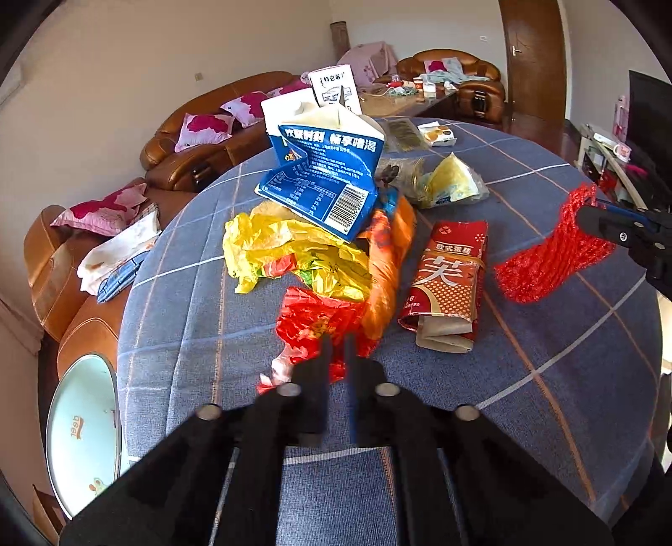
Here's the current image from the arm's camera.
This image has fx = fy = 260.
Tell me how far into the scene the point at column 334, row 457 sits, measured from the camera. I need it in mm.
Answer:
~102 mm
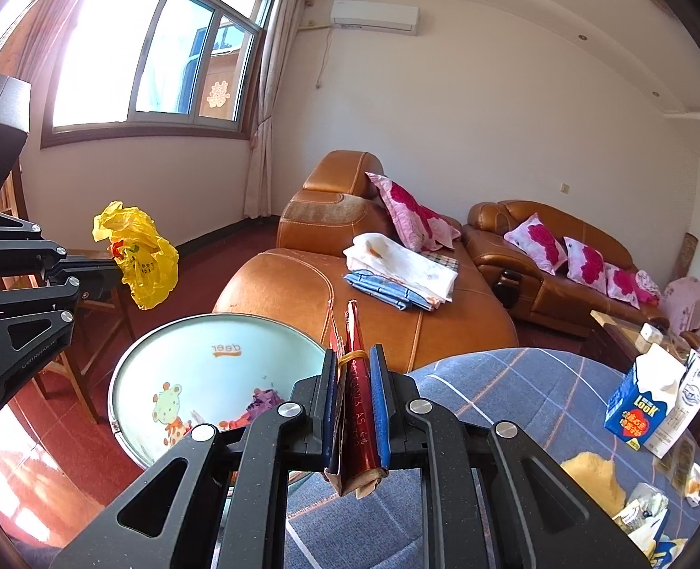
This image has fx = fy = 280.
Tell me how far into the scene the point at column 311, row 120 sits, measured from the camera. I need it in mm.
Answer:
~2317 mm
